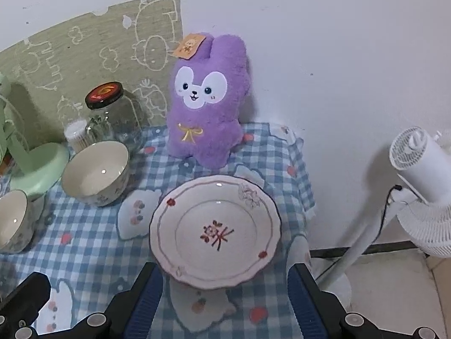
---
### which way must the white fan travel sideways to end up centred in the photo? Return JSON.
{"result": "left"}

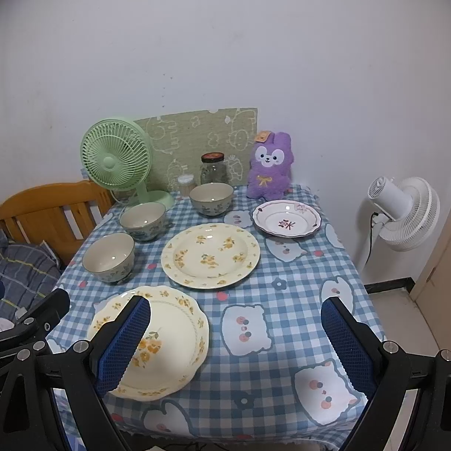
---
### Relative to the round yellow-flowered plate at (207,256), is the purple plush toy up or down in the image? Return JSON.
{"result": "up"}

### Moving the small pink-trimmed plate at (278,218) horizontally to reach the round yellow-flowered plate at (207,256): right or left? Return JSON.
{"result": "left"}

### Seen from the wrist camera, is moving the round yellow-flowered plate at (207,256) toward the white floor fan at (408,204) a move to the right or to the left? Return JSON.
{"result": "right"}

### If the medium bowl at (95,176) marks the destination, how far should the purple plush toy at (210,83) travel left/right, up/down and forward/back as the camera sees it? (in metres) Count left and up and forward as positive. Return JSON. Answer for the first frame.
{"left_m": 0.207, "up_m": -0.131, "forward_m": 0.057}

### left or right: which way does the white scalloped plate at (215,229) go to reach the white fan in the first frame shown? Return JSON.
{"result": "right"}

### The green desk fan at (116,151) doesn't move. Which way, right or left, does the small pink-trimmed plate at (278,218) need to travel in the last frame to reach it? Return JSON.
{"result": "left"}

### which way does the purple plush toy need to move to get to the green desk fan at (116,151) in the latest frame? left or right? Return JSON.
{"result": "left"}

